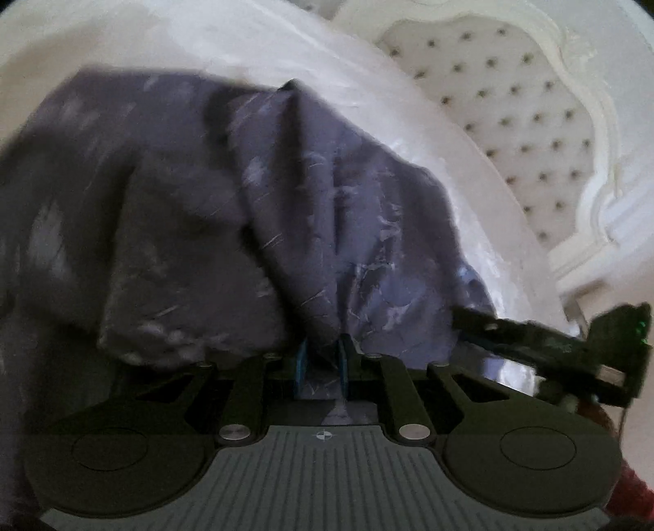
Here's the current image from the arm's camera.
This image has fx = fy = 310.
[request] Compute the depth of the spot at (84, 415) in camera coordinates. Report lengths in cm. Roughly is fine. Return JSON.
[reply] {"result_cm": 6}
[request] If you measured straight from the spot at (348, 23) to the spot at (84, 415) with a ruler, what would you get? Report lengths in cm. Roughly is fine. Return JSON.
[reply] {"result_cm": 155}
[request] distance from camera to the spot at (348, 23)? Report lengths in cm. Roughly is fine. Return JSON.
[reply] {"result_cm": 104}
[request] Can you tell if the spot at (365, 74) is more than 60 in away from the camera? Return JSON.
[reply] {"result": false}
